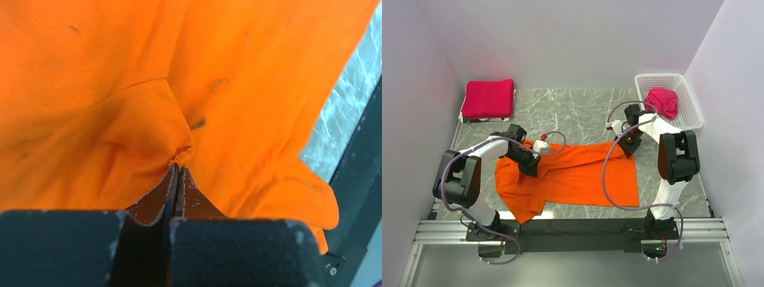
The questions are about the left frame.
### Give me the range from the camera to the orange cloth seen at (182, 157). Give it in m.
0.16 metres.

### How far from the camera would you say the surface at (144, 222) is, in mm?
67 millimetres.

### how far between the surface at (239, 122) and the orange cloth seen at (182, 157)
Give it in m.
0.07 metres.

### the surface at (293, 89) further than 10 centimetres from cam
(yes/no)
Yes.

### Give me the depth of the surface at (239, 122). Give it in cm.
20 centimetres.

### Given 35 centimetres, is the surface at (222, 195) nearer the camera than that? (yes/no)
Yes.

